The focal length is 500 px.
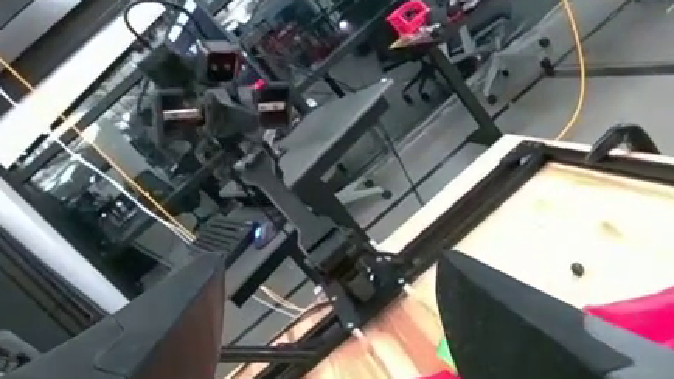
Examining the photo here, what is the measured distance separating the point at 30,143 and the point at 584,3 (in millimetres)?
4056

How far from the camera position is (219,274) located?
0.095 m

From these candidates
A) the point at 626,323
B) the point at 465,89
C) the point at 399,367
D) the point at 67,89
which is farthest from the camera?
the point at 67,89

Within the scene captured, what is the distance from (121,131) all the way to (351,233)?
3136 mm

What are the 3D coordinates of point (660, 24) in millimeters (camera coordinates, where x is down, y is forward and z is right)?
(-893, 2852, 1735)

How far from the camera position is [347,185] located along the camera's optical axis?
3735mm

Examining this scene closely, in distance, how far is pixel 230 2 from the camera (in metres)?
3.611

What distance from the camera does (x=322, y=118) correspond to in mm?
1590

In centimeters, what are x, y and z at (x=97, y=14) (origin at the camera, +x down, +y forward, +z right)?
(-117.6, 321.4, -161.2)

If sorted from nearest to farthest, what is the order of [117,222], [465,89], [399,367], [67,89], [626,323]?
[626,323]
[399,367]
[465,89]
[67,89]
[117,222]

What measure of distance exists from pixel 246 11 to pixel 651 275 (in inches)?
140.78

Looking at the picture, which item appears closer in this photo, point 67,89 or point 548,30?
point 67,89

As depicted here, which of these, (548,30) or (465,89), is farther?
(548,30)

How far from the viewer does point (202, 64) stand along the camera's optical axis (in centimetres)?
63.3

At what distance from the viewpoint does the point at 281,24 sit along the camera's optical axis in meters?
3.769

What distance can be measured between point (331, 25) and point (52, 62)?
6.610ft

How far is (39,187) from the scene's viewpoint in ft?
11.088

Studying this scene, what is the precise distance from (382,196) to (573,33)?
1.665m

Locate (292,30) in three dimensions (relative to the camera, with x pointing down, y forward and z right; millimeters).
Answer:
(-1212, 3793, -342)

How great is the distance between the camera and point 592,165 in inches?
29.30

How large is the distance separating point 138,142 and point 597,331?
3766 millimetres

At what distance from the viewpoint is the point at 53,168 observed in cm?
338.2

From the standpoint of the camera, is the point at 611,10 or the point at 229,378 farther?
the point at 611,10
